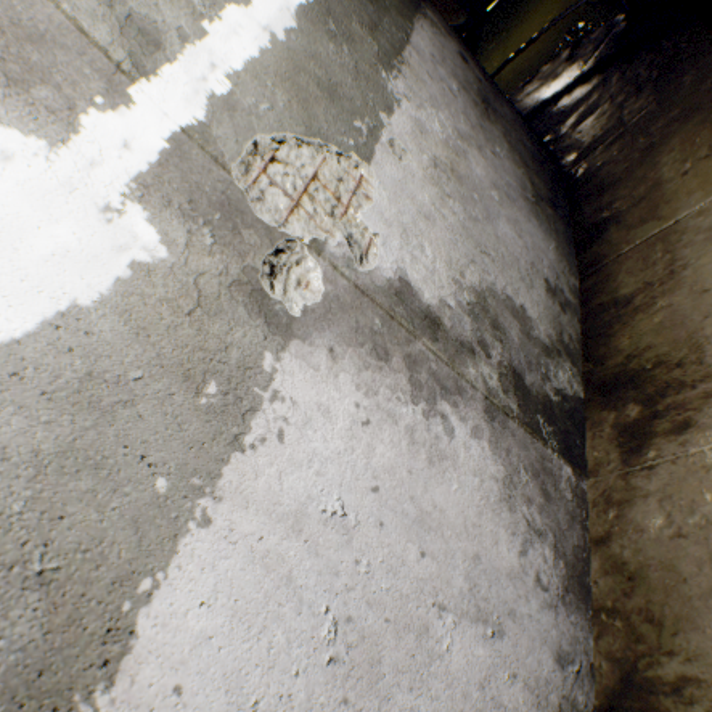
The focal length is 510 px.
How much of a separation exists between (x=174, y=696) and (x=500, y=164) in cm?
269

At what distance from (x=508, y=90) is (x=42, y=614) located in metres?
10.8

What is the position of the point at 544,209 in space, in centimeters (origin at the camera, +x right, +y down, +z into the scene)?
(102, -78, 290)

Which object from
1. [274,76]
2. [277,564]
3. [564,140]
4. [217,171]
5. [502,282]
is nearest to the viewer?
[277,564]

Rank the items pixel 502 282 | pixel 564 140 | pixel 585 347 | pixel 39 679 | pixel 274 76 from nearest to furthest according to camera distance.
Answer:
pixel 39 679, pixel 274 76, pixel 502 282, pixel 585 347, pixel 564 140

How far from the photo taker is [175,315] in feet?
3.50

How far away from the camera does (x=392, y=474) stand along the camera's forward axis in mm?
1273

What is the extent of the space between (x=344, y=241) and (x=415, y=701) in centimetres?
121

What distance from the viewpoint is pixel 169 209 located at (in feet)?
3.85

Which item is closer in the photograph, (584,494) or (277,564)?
(277,564)

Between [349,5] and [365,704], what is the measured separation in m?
2.48

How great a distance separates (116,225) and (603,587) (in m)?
1.70

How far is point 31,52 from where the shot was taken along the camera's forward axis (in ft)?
3.57

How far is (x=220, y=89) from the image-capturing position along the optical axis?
4.82 ft

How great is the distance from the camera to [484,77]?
11.2 feet

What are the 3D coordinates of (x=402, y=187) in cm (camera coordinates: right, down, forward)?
(17, -60, 193)

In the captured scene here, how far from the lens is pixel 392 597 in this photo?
1.11m

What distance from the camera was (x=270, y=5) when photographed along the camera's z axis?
1.82m

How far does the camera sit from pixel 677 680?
126 centimetres

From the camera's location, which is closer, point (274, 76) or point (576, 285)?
point (274, 76)

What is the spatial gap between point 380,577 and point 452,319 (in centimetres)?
95

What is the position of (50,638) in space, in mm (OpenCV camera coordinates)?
(-435, 404, 692)

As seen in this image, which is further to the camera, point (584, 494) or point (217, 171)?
point (584, 494)
